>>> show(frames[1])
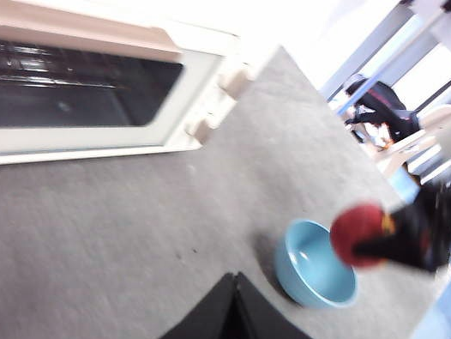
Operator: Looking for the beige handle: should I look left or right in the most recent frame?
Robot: Left
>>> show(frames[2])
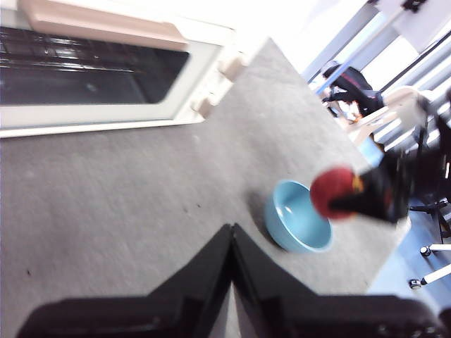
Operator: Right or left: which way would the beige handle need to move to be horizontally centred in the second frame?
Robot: Right
